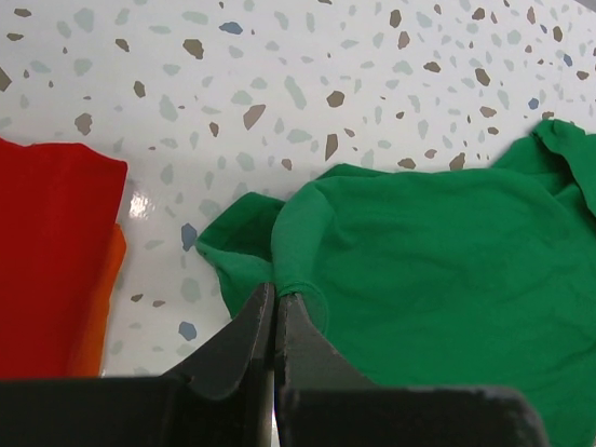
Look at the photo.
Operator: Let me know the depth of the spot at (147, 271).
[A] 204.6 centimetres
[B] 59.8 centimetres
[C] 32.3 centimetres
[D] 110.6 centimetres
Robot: [C] 32.3 centimetres
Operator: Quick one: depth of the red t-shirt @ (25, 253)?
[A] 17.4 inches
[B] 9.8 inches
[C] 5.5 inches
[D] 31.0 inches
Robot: [B] 9.8 inches
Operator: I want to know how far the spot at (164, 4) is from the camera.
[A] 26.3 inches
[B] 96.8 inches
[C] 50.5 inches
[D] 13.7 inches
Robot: [D] 13.7 inches
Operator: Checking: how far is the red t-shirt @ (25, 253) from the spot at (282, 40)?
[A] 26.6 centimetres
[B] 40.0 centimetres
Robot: [A] 26.6 centimetres
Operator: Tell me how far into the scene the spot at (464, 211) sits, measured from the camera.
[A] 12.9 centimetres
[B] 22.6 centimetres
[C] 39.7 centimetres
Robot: [C] 39.7 centimetres
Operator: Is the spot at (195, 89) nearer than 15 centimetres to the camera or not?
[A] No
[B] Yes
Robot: [A] No
